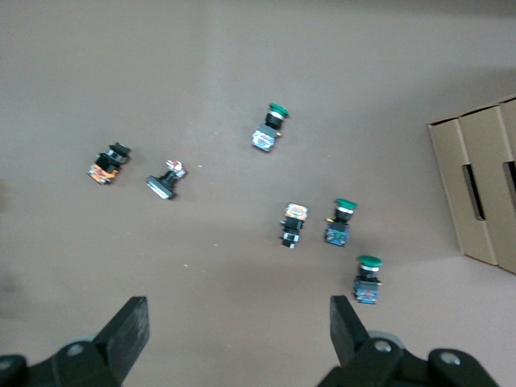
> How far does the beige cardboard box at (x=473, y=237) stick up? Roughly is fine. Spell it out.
seven centimetres
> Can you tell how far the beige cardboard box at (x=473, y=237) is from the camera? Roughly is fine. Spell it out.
fifty centimetres
